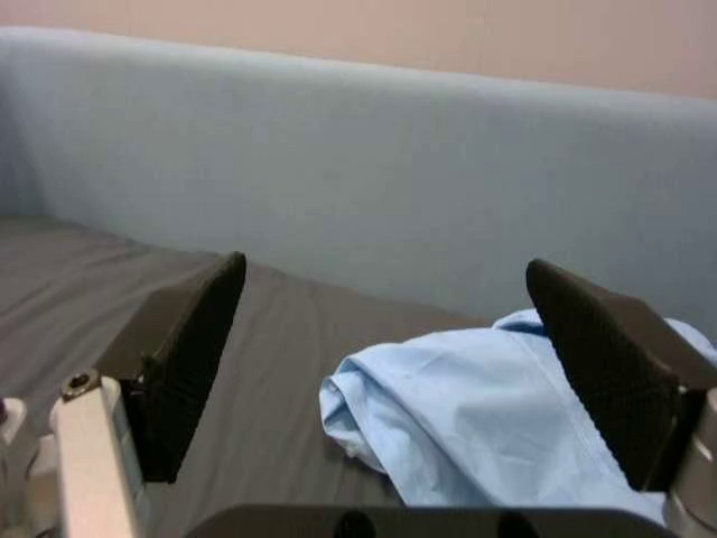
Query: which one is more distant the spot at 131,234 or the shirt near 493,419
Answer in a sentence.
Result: Between the spot at 131,234 and the shirt near 493,419, the one lying at greater depth is the spot at 131,234.
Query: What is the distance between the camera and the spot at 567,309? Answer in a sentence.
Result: From where the picture was taken, the spot at 567,309 is about 110 millimeters away.
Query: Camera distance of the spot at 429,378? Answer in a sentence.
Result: Along the camera's viewing axis, the spot at 429,378 is 400 millimeters out.
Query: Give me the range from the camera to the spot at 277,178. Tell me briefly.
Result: The spot at 277,178 is at a depth of 834 millimeters.
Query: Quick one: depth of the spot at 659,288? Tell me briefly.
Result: The scene depth at the spot at 659,288 is 727 millimeters.
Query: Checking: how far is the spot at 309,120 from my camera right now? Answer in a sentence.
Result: The distance from the camera to the spot at 309,120 is 794 millimeters.
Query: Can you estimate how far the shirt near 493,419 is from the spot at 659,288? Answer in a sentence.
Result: distance from the spot at 659,288 to the shirt near 493,419 is roughly 590 millimeters
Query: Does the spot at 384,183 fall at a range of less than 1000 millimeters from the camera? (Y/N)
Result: Y.
